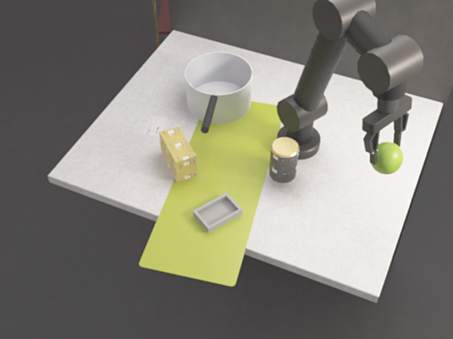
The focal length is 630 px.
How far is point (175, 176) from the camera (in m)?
1.72
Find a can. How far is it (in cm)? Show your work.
Location: (283, 159)
Opposite edges: (281, 182), (286, 138)
Apparent span = sqrt((286 - 281)^2 + (182 - 138)^2) = 44 px
Physical span ≈ 12.2 cm
Distance = focal length * physical span / apparent span = 630 * 12.2 / 44 = 174.7 cm
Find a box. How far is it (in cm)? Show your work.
Location: (178, 154)
Opposite edges: (166, 130), (191, 177)
Apparent span = sqrt((191 - 166)^2 + (177 - 130)^2) = 53 px
Physical span ≈ 14.6 cm
Distance = focal length * physical span / apparent span = 630 * 14.6 / 53 = 173.5 cm
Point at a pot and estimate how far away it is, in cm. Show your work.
Location: (219, 80)
Opposite edges: (187, 94), (251, 88)
Apparent span = sqrt((251 - 187)^2 + (94 - 88)^2) = 64 px
Physical span ≈ 18.8 cm
Distance = focal length * physical span / apparent span = 630 * 18.8 / 64 = 185.1 cm
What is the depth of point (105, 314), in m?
2.42
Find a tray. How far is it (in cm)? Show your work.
Location: (217, 212)
Opposite edges: (199, 222), (235, 202)
Apparent span = sqrt((235 - 199)^2 + (222 - 202)^2) = 41 px
Physical span ≈ 11.2 cm
Distance = focal length * physical span / apparent span = 630 * 11.2 / 41 = 172.1 cm
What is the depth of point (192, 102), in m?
1.86
